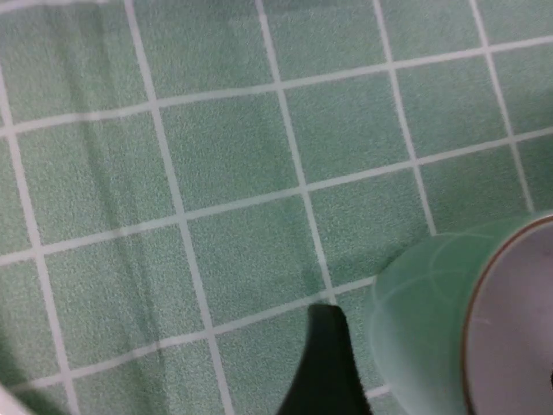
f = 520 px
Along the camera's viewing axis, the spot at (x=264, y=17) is 19.7 cm out.
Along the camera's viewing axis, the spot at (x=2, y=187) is 16.1 cm out.
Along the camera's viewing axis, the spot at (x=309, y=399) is 8.2 cm out.
